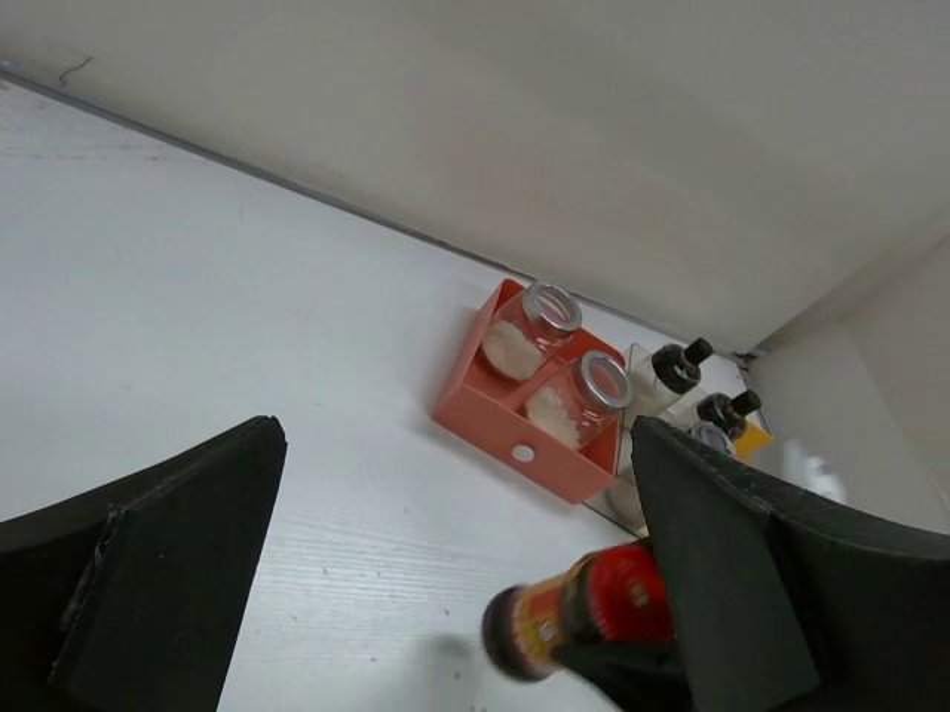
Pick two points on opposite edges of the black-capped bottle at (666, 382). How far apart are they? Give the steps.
Actual size ≈ 5.9 cm
Endpoints: (649, 357), (678, 400)
Size in the image = √((678 − 649)² + (400 − 357)²) = 52 px
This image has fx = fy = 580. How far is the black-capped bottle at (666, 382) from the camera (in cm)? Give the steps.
Depth = focal length × actual size ÷ size in the image = 580 × 5.9 ÷ 52 = 65.8 cm
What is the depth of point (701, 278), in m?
0.862
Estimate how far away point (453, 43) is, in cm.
56.4
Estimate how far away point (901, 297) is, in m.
0.873
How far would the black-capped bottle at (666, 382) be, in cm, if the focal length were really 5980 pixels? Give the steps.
Depth = focal length × actual size ÷ size in the image = 5980 × 5.9 ÷ 52 = 678.5 cm
